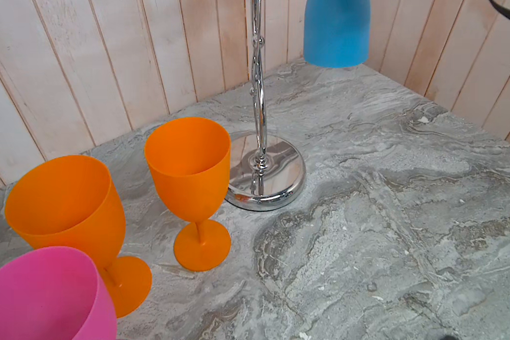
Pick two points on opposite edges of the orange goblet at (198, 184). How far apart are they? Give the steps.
Real size ≈ 18.4 cm
Edges: (179, 119), (222, 261)
Size in the image = √((222 - 179)² + (261 - 119)²) = 148 px
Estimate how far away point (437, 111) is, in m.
0.67
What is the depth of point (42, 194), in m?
0.30
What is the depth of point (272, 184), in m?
0.50
